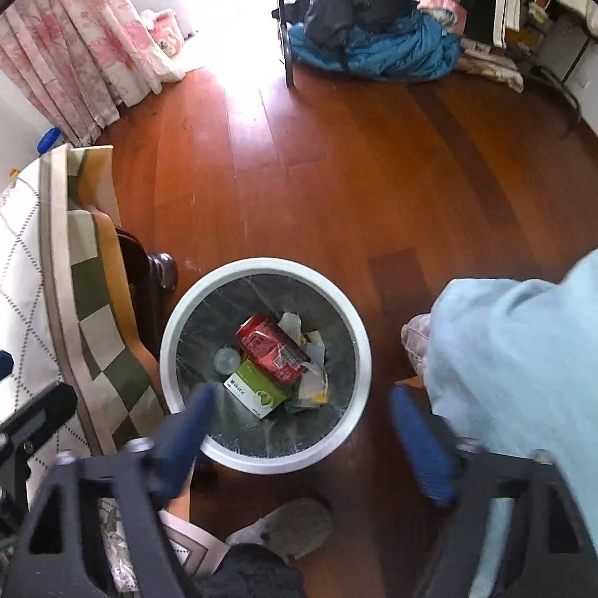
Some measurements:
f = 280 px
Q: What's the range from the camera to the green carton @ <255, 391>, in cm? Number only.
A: 41.7
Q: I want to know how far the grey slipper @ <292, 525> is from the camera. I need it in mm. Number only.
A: 435
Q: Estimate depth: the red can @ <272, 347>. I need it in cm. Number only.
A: 39.2
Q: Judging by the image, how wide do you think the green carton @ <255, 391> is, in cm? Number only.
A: 8.3
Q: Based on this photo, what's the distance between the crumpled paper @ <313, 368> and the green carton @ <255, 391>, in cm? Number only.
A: 9.7
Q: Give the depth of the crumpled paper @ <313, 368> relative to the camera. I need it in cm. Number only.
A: 40.4
